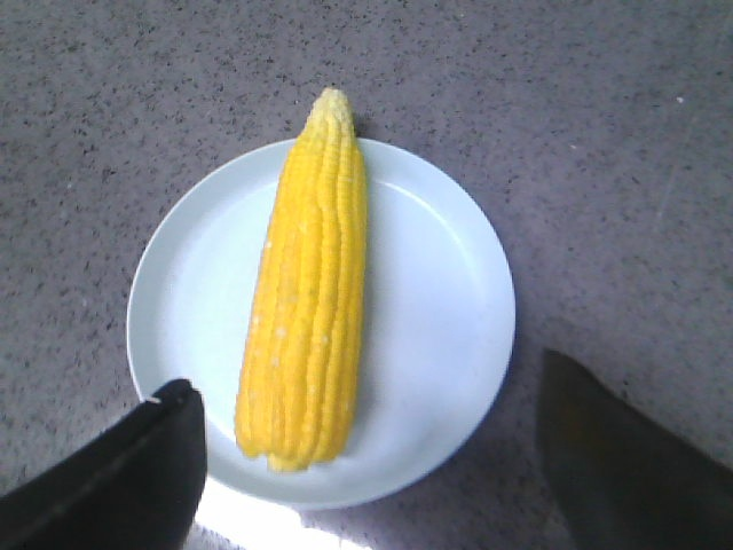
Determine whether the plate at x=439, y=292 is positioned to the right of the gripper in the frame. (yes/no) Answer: Yes
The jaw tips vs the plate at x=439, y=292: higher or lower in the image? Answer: The jaw tips are lower in the image.
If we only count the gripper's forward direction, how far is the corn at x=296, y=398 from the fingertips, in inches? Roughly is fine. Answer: About 4 in, forward only.
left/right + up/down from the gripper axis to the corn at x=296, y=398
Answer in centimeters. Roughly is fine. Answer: You'd move 3 cm to the left and 6 cm down.
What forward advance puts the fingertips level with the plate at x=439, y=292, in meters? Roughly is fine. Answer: 0.16 m forward.
